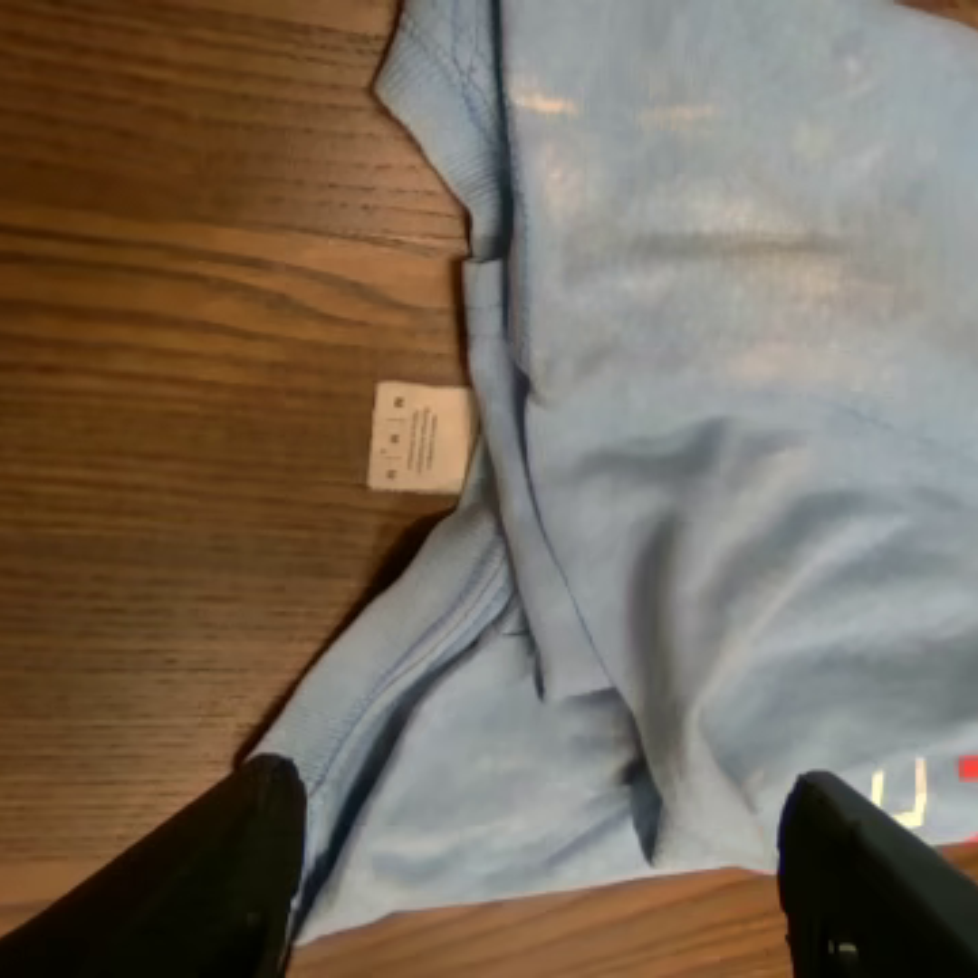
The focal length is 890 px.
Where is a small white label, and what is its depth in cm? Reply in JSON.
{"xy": [422, 417], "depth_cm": 20.5}
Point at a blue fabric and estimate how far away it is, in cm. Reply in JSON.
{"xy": [935, 517], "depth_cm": 24.9}
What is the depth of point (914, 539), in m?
0.245
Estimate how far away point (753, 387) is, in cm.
22.3
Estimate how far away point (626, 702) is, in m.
0.233
